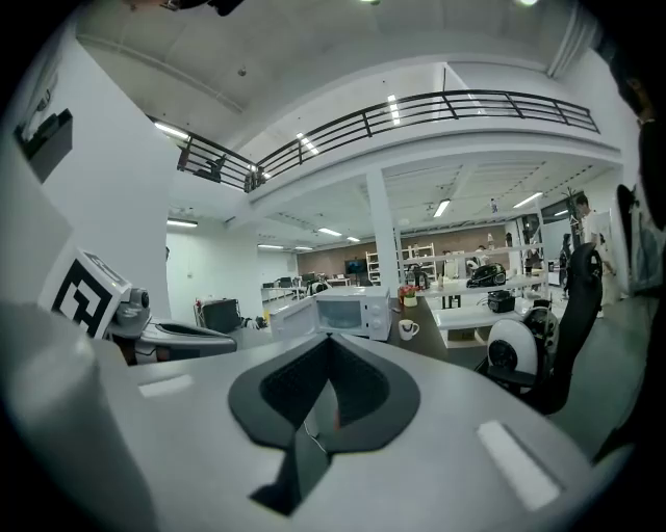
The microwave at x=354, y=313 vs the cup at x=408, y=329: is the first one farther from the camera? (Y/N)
Y.

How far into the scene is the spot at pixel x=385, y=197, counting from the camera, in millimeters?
That's 1705 mm.

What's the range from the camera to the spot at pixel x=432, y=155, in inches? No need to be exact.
Roughly 56 in from the viewpoint.

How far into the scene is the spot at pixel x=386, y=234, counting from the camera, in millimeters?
Its depth is about 1713 mm.

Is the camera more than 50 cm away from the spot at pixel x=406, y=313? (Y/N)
Y.

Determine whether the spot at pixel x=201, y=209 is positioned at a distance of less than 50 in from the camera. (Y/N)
N.

